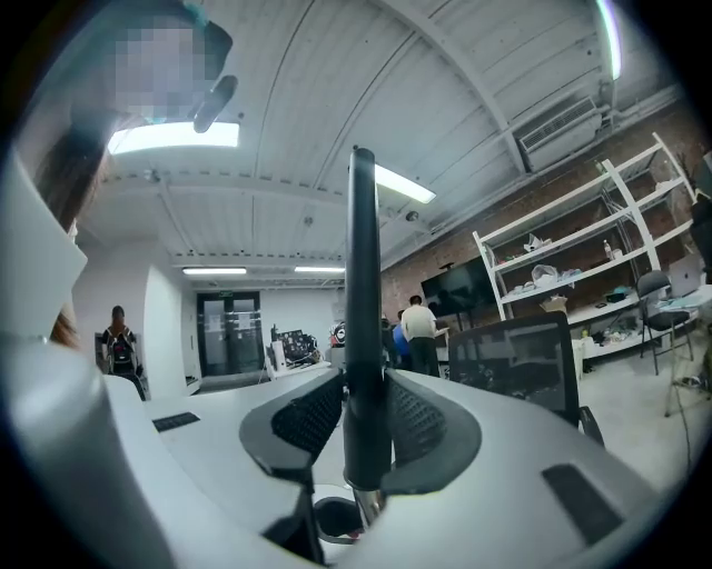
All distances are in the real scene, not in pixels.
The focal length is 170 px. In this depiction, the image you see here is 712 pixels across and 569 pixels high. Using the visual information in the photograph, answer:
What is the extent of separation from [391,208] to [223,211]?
2.738 meters

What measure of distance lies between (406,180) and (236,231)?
2830 mm

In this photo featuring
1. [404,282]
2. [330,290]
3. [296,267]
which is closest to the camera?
[296,267]

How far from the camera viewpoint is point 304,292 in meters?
5.492

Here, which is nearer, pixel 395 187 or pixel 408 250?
pixel 395 187

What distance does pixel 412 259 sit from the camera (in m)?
3.954

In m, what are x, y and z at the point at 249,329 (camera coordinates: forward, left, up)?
(4.420, 3.281, -1.216)

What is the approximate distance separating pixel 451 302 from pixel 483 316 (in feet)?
1.951

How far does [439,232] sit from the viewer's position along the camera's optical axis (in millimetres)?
3226

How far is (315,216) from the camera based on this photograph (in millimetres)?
2671

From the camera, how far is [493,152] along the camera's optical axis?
1678mm

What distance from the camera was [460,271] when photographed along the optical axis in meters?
2.533

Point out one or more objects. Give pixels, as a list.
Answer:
- nozzle [365, 300]

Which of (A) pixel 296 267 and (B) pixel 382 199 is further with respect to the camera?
(A) pixel 296 267

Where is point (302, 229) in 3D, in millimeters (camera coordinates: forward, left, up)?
(2935, 1079, 1093)

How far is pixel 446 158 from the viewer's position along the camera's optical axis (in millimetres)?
1846

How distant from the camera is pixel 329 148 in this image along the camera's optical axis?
5.122 ft

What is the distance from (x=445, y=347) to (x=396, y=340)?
4.256 ft
